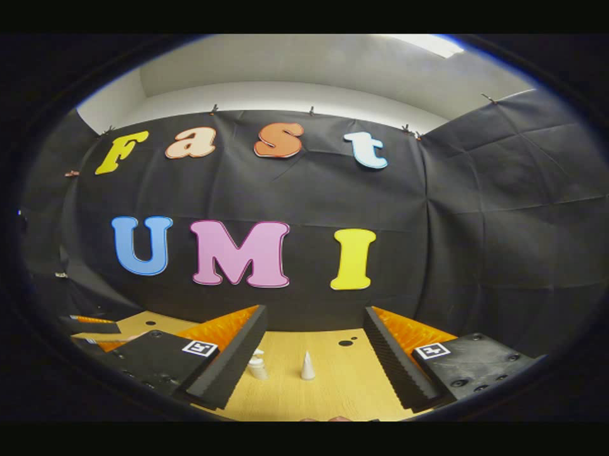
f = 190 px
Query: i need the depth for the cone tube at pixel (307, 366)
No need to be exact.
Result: around 16 in
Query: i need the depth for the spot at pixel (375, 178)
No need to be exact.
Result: around 29 in
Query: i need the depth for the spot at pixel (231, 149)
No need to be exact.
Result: around 27 in
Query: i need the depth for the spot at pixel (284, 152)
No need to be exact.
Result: around 28 in
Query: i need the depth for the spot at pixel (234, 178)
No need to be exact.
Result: around 26 in
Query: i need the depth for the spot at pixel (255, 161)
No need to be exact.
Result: around 27 in
